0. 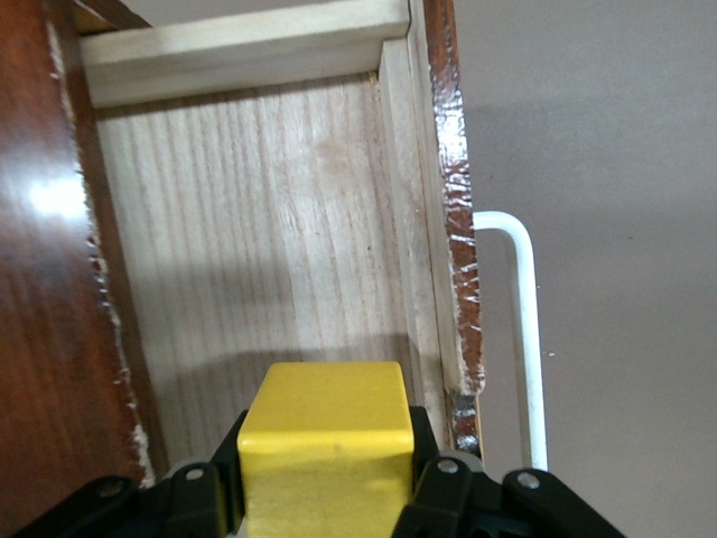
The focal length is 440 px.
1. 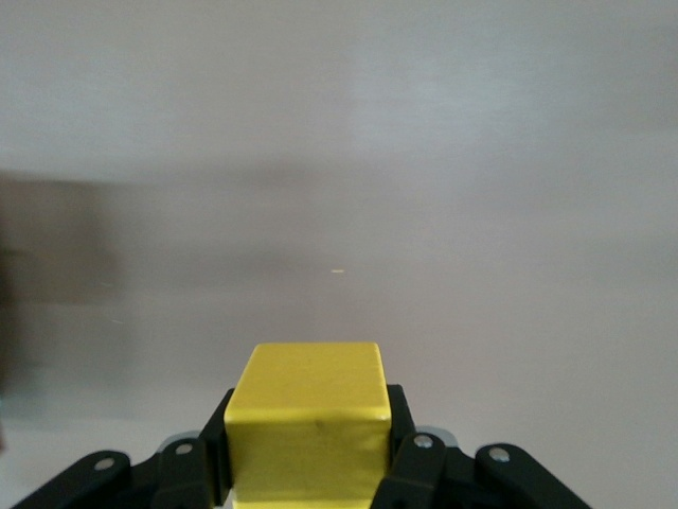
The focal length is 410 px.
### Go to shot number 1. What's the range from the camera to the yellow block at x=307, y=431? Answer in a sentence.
It's roughly 12cm from the lens.

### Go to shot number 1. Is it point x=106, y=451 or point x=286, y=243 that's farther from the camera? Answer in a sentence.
Point x=286, y=243 is farther.

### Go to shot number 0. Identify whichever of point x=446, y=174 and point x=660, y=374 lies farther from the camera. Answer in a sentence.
My answer is point x=660, y=374.

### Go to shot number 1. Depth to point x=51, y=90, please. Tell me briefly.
48cm, roughly.

